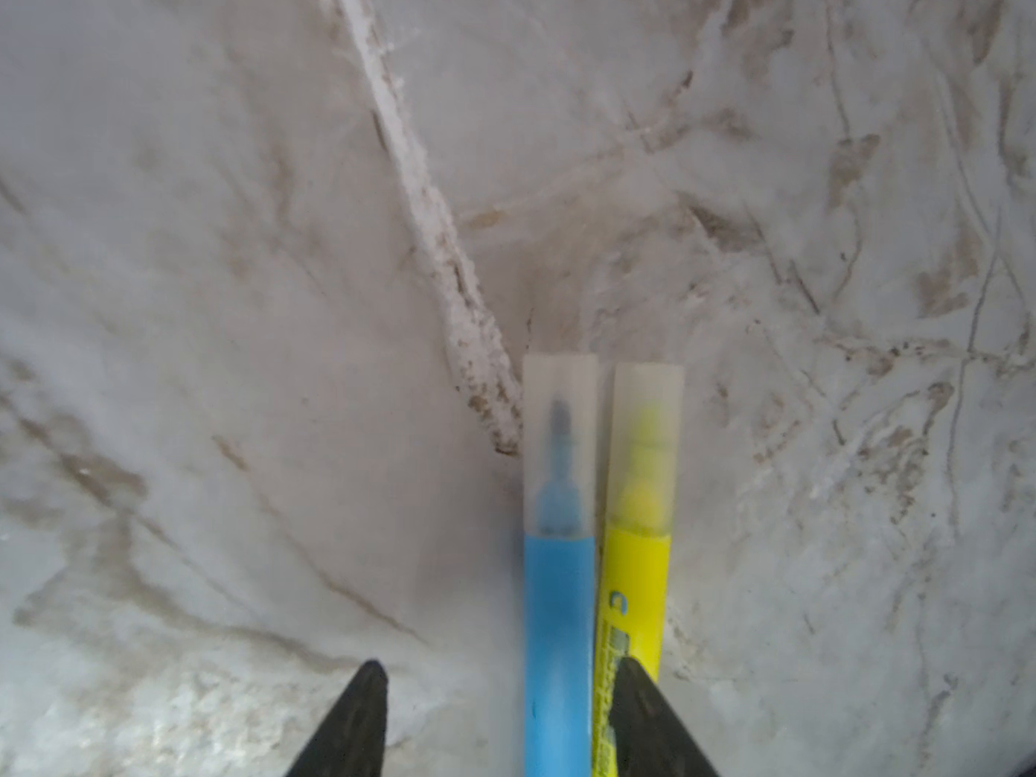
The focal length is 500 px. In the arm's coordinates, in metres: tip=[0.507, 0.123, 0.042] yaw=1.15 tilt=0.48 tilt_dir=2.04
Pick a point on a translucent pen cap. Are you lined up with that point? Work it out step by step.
Translucent pen cap: pixel (559, 378)
Going straight down, the gripper lands at: (476, 628)
Error right in the image: about 0.019 m
Error up in the image: about 0.053 m
Image right, in the arm's axes = (cos(yaw), sin(yaw)) = (cos(1.15), sin(1.15)) = (0.408, 0.913)
Image up, in the arm's axes = (-sin(yaw), cos(yaw)) = (-0.913, 0.408)
Move = error right * image right + error up * image up = 0.019 * (0.408, 0.913) + 0.053 * (-0.913, 0.408) = (-0.041, 0.039) m
Target = tip + move = (0.507, 0.123) + (-0.041, 0.039) = (0.466, 0.162) m
Distance to move = sqrt((-0.041)^2 + 0.039^2) = 0.057 m
Lined up (within 0.02 m)? 0.057 >= 0.02, so no
